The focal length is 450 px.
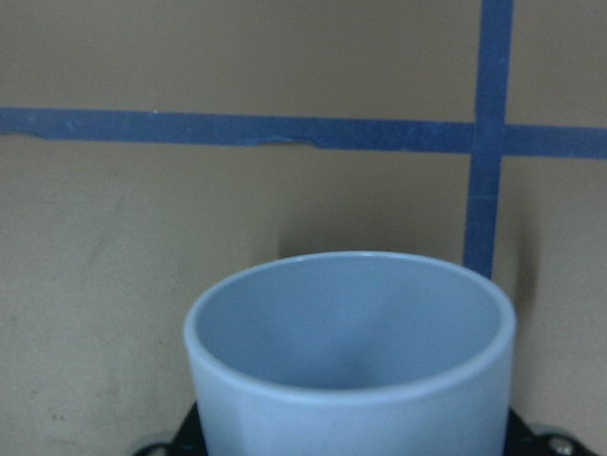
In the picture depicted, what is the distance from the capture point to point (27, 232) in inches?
6.08

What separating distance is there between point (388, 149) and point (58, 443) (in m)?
0.157

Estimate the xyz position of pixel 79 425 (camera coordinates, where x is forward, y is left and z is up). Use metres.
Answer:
(0.163, 0.081, -0.071)

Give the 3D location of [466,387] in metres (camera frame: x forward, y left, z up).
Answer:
(0.101, -0.037, -0.036)

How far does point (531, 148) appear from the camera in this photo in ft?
0.484

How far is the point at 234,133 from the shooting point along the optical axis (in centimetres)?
14.9

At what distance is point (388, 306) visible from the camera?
0.146 m

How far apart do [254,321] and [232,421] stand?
44 mm

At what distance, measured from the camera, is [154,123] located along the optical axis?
0.149 metres

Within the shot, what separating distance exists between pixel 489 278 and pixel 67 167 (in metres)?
0.147

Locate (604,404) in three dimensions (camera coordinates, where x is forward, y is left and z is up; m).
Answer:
(0.157, -0.106, -0.062)

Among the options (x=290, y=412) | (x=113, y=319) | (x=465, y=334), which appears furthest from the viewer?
(x=113, y=319)

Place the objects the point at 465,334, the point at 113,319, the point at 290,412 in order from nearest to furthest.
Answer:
the point at 290,412 < the point at 465,334 < the point at 113,319

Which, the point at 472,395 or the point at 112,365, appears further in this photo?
the point at 112,365

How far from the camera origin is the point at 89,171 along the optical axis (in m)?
0.151

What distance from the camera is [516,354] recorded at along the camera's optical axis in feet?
0.511

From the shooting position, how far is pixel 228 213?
0.152 meters

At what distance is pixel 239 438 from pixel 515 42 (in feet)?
0.461

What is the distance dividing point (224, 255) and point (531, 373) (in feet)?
0.375

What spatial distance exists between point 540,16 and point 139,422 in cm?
19.3

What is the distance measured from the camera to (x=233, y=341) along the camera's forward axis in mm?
138

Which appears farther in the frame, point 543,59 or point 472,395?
point 543,59
